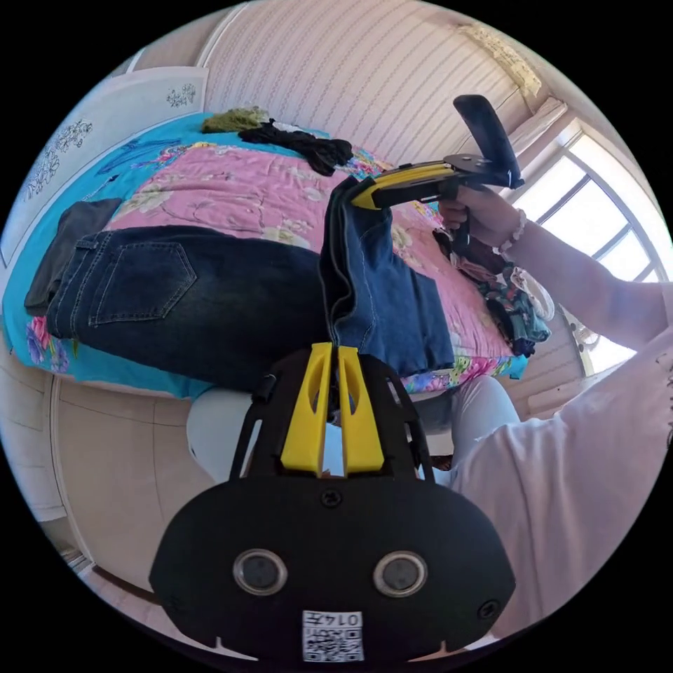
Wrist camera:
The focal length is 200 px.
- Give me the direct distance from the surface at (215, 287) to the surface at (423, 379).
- ~45.7 centimeters
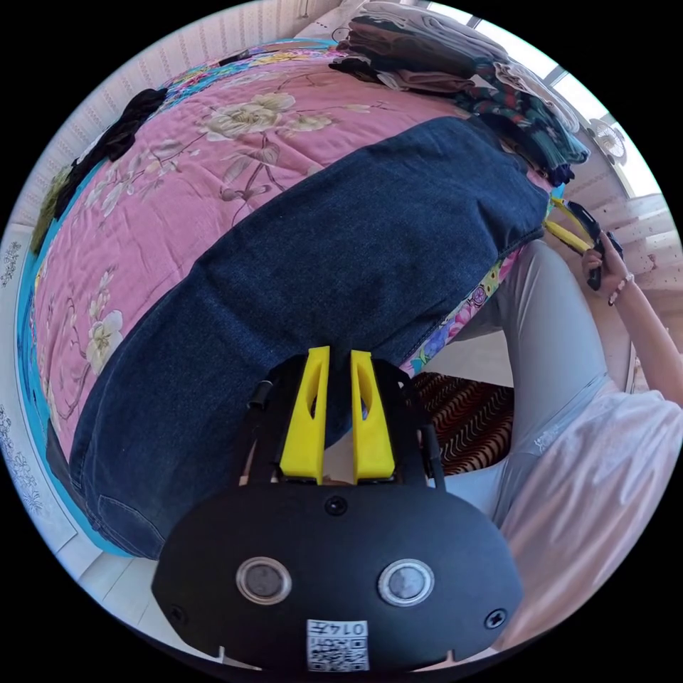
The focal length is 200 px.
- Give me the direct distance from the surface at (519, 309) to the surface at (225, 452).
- ~46.5 centimeters
